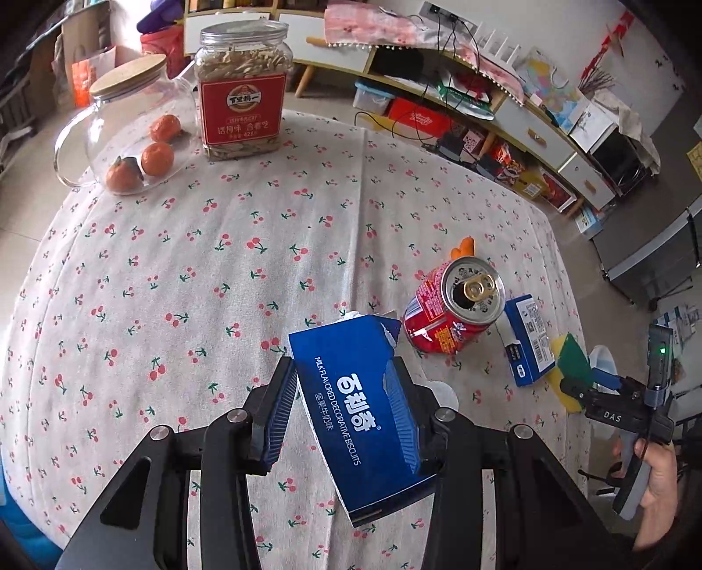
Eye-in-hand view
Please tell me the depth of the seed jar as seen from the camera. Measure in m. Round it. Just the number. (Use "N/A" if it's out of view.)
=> 0.18
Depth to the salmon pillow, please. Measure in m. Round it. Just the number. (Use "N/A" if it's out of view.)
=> N/A
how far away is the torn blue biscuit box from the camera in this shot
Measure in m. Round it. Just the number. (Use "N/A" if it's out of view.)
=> 0.10
